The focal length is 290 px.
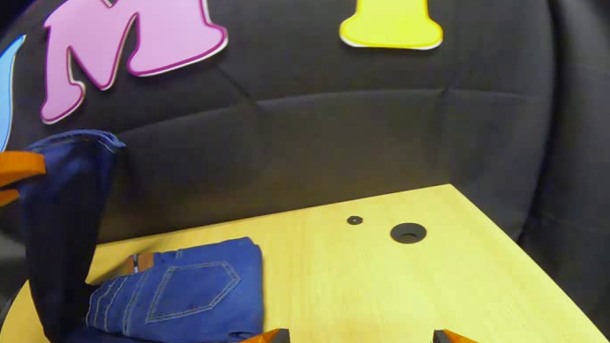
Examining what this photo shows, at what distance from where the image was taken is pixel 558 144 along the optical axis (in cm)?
40.9

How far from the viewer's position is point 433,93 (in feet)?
1.356

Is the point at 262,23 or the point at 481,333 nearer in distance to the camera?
the point at 481,333

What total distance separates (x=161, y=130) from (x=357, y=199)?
37.2 cm

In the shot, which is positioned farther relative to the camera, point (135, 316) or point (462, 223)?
point (462, 223)

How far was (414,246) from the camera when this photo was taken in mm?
355

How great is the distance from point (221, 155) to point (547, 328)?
0.511m

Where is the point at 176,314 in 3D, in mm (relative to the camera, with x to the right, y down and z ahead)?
(-166, 181, 275)

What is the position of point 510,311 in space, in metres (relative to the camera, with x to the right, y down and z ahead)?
(0.208, 0.158, 0.199)

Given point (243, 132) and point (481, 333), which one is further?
point (243, 132)

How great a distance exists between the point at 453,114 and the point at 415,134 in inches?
3.17

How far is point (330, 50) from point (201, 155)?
26.7 centimetres

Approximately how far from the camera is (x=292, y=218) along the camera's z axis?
19.67 inches

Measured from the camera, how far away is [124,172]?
1.447 ft

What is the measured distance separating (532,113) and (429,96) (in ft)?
0.784

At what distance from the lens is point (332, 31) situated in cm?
36.5

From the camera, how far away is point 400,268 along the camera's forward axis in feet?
1.050

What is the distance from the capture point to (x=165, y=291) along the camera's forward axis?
1.058ft

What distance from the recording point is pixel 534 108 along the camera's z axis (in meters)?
0.414

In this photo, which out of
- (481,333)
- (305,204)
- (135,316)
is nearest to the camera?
(481,333)

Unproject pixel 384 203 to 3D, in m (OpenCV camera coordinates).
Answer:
(0.141, 0.063, 0.485)

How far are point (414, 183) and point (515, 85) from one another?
0.300 m

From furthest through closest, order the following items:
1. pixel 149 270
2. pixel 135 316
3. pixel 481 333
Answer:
pixel 149 270
pixel 135 316
pixel 481 333
